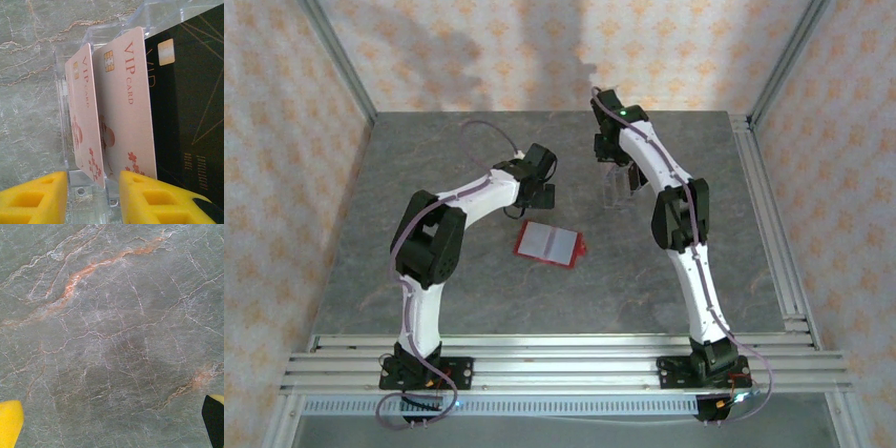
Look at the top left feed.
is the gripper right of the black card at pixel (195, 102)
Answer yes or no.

No

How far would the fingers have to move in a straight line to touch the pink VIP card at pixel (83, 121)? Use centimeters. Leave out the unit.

3.8

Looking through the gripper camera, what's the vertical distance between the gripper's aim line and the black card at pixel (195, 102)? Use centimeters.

4.6 up

